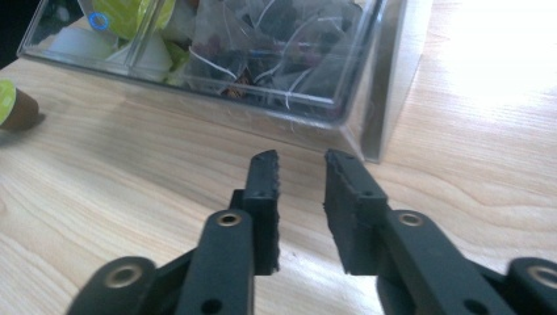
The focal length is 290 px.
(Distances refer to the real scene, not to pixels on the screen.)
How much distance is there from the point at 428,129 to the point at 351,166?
12.8 centimetres

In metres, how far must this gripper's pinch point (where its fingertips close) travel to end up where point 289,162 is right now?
0.087

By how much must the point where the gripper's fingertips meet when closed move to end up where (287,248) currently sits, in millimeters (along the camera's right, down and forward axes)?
(-4, 45, 49)

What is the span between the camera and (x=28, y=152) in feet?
0.897

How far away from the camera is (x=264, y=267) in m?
0.079

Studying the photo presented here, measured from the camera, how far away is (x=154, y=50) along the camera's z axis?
20.3cm

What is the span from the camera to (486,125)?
0.183 metres

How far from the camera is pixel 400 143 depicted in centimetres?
18.9

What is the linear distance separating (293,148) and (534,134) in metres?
0.148

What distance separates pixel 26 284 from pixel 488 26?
1.297 ft

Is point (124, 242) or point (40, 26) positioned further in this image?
point (40, 26)

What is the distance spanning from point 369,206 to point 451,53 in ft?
0.727

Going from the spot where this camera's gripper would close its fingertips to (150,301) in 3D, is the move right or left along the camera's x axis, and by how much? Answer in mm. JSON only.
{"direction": "left", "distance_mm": 32}

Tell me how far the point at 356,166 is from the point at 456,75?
178 mm

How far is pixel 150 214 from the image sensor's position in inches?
7.70

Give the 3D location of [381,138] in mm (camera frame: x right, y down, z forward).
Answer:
(61, -11, 167)

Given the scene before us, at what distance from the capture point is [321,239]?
16.0 cm

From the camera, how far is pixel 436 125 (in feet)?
0.630

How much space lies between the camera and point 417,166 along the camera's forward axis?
0.176m

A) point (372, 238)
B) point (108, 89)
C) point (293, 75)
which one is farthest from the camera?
point (108, 89)

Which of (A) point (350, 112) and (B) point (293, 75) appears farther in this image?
(B) point (293, 75)

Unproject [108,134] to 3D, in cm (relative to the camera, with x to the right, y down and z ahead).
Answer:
(-15.8, -2.1, 26.4)

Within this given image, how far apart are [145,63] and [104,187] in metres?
0.101

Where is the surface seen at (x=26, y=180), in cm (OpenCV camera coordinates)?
(-21.9, 2.0, 24.7)

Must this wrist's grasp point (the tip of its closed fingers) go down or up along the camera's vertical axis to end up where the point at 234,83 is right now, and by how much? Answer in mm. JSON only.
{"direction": "up", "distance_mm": 44}

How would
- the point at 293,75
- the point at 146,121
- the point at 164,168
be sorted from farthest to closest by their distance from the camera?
1. the point at 146,121
2. the point at 164,168
3. the point at 293,75

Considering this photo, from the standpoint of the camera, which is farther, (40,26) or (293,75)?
(40,26)
